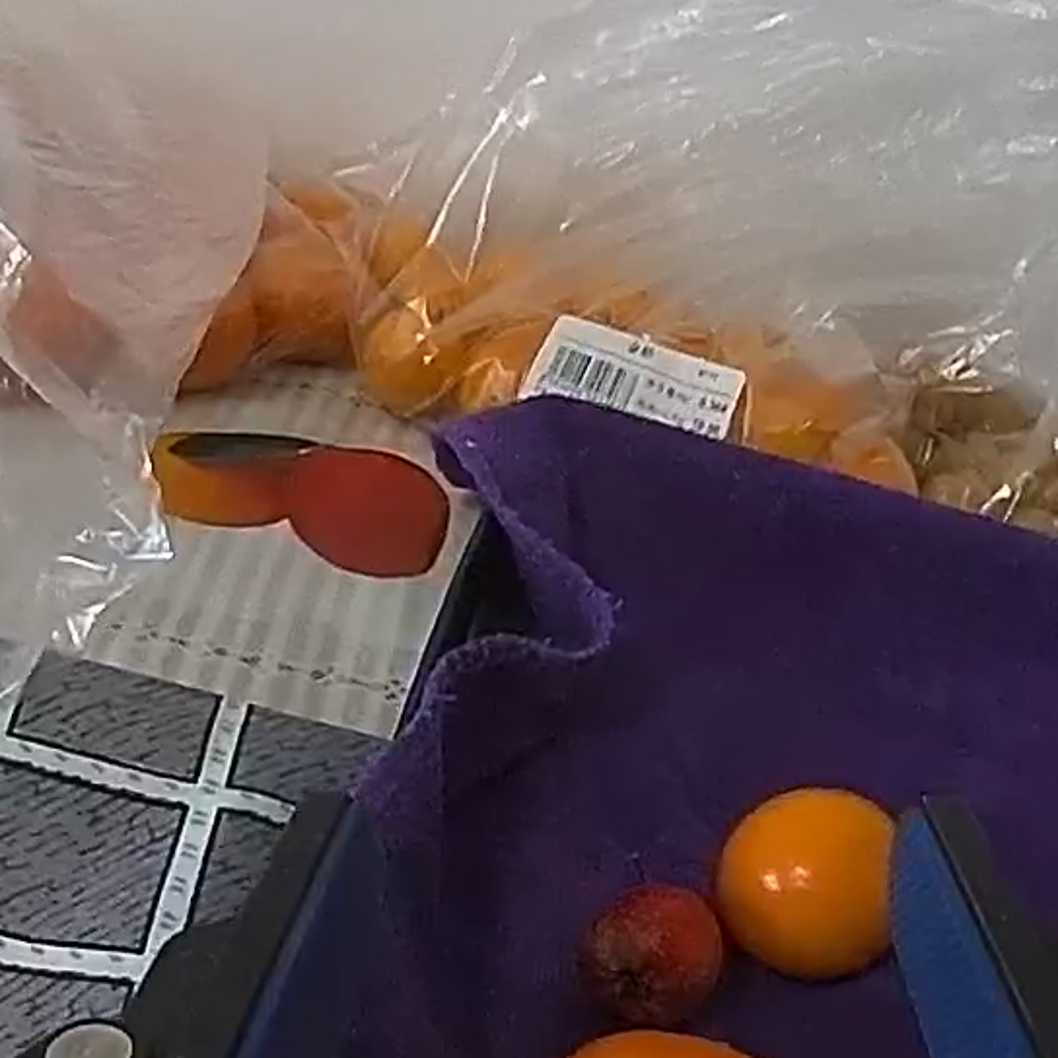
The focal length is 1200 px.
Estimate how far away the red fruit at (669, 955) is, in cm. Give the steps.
Real span ~ 2.3 cm
Opposite edges: (580, 955), (722, 955)
Span in the image = 722 - 580 = 142 px
Distance from the camera = focal length * real span / span in the image = 1200 * 2.3 / 142 = 19.4 cm
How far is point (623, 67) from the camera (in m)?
0.34
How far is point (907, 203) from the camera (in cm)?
36.3
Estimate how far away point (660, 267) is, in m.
0.35
